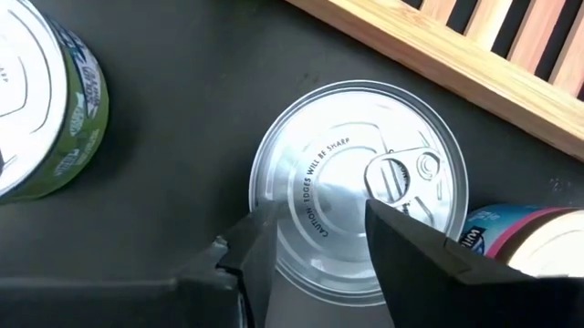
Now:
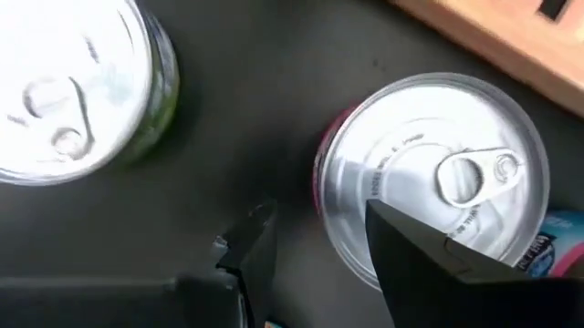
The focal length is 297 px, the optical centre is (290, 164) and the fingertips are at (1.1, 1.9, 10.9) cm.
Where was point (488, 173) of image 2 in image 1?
[413, 172]
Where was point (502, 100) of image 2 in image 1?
[414, 102]
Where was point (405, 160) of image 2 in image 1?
[333, 165]
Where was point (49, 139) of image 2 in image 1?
out of view
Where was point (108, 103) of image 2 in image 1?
[21, 125]
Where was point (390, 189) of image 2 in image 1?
[321, 194]
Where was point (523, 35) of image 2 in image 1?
[432, 44]
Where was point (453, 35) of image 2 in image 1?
[375, 47]
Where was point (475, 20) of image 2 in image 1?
[391, 32]
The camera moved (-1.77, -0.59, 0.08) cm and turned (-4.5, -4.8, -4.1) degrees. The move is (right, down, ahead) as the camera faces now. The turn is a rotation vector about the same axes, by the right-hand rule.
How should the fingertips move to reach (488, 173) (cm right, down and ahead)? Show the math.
Match in image 1: (413, 172)
Lens distortion: small
Corrected for the turn = (413, 172) rotated by (4.5, 4.8, 4.1) degrees = (443, 159)
Parallax in x = 443 − 488 = -45 px
Pixels from centre = 443 − 290 = 153 px
Depth = (focal length × move right − pixels from centre × move ahead) / parallax = (297 × (-1.77) − 153 × 0.08) / (-45) = (-525.69 − 12.24) / (-45) = -537.93 / (-45) = 12.0 cm
Right of the camera = (x − centre x) × depth / focal length = (488 − 290) × 12.0 / 297 = 8.0 cm
Down from the camera = (y − centre y) × depth / focal length = (173 − 164) × 12.0 / 297 = 0.4 cm
Offset = (right, down, depth) − fingertips = (8.0, 0.4, 12.0) − (1.1, 1.9, 10.9) = (6.9, -1.5, 1.1) cm
If I closed now, would that point be between the fingertips? no
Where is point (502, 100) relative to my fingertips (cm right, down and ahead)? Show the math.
Match in image 1: (414, 102)
Lens distortion: small
Corrected for the turn = (414, 102) rotated by (4.5, 4.8, 4.1) degrees = (452, 85)
Parallax in x = 452 − 502 = -50 px
Pixels from centre = 452 − 290 = 162 px
Depth = (focal length × move right − pixels from centre × move ahead) / parallax = (297 × (-1.77) − 162 × 0.08) / (-50) = (-525.69 − 12.96) / (-50) = -538.65 / (-50) = 10.8 cm
Right of the camera = (x − centre x) × depth / focal length = (502 − 290) × 10.8 / 297 = 7.7 cm
Down from the camera = (y − centre y) × depth / focal length = (100 − 164) × 10.8 / 297 = -2.3 cm
Offset = (right, down, depth) − fingertips = (7.7, -2.3, 10.8) − (1.1, 1.9, 10.9) = (6.6, -4.2, -0.1) cm
If I closed now, would that point be between the fingertips? no
